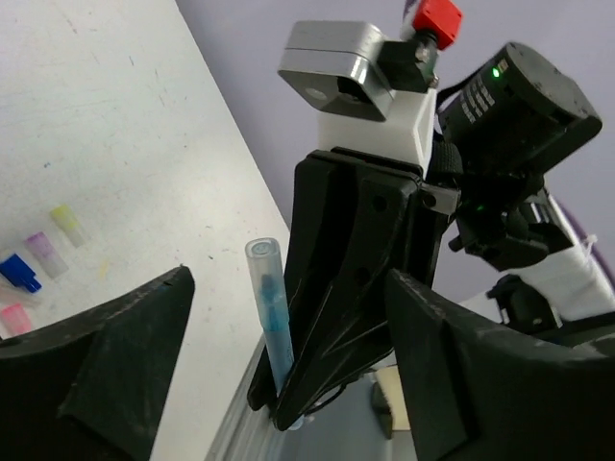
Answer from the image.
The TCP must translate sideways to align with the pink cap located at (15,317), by 211 millimeters to the left.
